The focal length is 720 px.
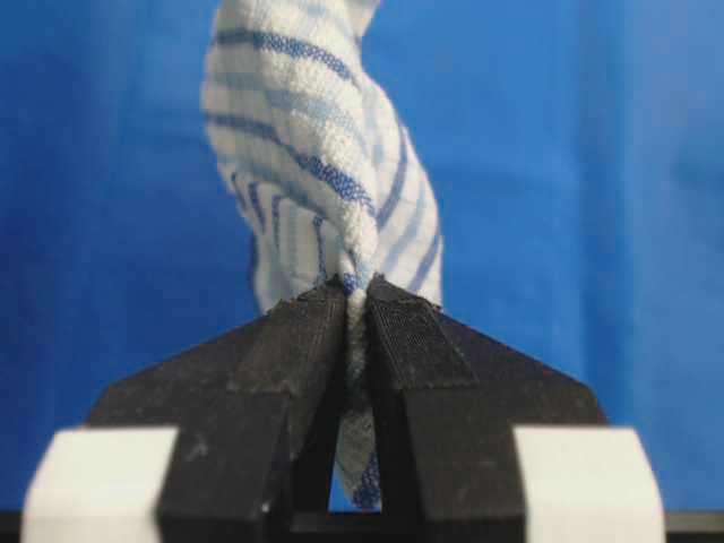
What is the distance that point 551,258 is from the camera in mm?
396

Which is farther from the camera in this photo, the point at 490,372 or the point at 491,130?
the point at 491,130

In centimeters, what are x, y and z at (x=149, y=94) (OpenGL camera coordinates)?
(-11.8, 10.2, -42.7)

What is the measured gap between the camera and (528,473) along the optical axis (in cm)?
7.4

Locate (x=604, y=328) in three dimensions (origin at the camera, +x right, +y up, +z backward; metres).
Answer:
(0.136, -0.033, -0.381)

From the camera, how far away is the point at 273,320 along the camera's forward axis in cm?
12.6

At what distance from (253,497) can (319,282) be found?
0.085 meters

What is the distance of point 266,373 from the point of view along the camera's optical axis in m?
0.099

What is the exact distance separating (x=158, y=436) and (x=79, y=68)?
0.405 m

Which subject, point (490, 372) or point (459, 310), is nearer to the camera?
point (490, 372)

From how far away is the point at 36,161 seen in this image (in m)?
0.411

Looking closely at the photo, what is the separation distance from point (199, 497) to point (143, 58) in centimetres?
40.8

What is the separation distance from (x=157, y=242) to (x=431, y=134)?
0.550 ft

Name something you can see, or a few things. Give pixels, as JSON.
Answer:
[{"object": "towel", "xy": [329, 146]}]

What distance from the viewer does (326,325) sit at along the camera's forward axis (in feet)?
0.404

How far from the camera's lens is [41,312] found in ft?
1.240

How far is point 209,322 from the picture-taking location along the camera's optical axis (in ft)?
1.232
